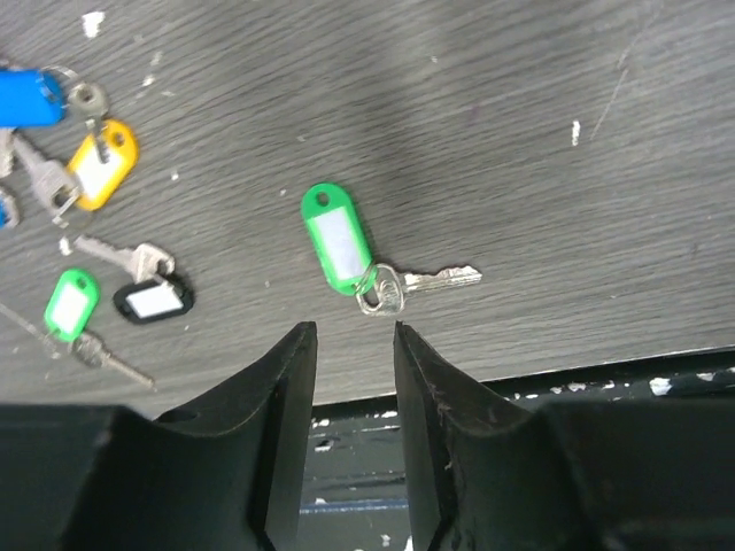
1. I want to know the distance between the gripper fingertips and the green-tagged key at pixel (338, 239). Round it. Don't use digits.
five centimetres
